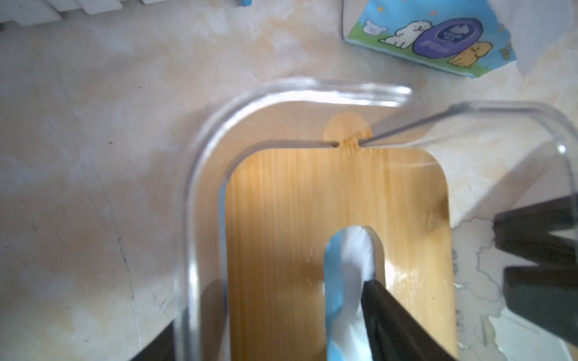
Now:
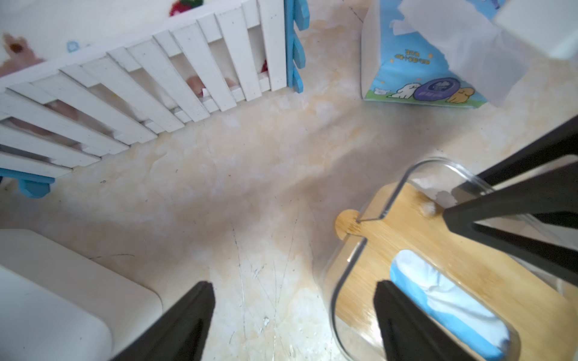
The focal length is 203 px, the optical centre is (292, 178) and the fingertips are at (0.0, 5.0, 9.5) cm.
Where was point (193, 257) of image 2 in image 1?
[36, 293]
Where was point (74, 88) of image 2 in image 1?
out of view
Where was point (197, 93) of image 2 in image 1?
out of view
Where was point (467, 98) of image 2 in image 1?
[475, 60]
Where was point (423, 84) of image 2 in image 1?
[435, 26]
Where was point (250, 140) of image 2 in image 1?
[153, 81]
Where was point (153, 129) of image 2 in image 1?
out of view
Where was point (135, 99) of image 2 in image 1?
out of view
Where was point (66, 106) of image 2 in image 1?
out of view
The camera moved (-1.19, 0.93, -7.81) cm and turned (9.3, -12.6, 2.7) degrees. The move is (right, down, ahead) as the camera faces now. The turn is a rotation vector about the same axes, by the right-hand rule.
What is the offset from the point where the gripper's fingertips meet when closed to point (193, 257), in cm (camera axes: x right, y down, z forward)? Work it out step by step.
In image 1: (36, 293)
Lens distortion: small
With the camera's turn undone = (36, 293) rotated by (-9.3, 12.6, -2.7) degrees = (115, 320)
Disparity in x = 115 − 193 = -78 px
Pixels from centre = 115 − 292 = -177 px
Depth = (focal length × move right − pixels from centre × move ahead) ÷ disparity = (203 × (-1.19) − (-177) × (-7.81)) ÷ (-78) = (-241.57 − 1382.37) ÷ (-78) = -1623.94 ÷ (-78) = 20.8 cm
Right of the camera ≈ -10.1 cm
Down from the camera ≈ 7.6 cm
From the fingertips = (right, down, depth) − fingertips = (-10.1, 7.6, 20.8) − (0.0, 5.0, 9.5) = (-10.1, 2.6, 11.3) cm
Between the fingers? no
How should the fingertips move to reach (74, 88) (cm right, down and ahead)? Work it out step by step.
In image 1: out of view, so can't triangulate
Depth ≈ 14.2 cm
Right of the camera ≈ -15.3 cm
Down from the camera ≈ -5.9 cm
From the fingertips = (right, down, depth) − fingertips = (-15.3, -5.9, 14.2) − (0.0, 5.0, 9.5) = (-15.3, -10.9, 4.7) cm
Between the fingers? no
